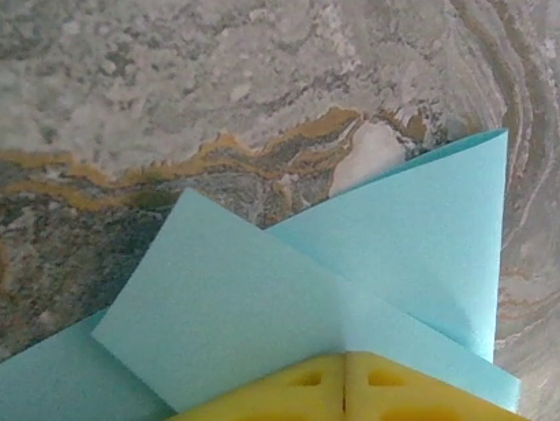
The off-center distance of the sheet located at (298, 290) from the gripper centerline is 0.6 cm to the left.
